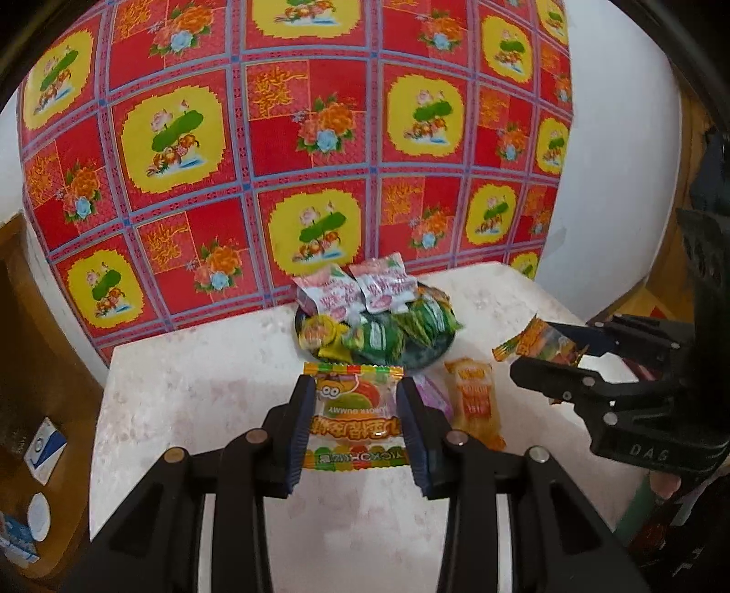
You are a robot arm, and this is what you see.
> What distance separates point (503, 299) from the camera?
Approximately 34.6 centimetres.
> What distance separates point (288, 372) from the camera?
Approximately 26.3 centimetres.
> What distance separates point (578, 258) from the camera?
Approximately 61.4 centimetres.
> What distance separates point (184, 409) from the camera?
Approximately 22.1 centimetres.
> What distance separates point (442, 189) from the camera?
Approximately 35.0 centimetres.
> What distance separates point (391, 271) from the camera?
Approximately 33.4 centimetres.
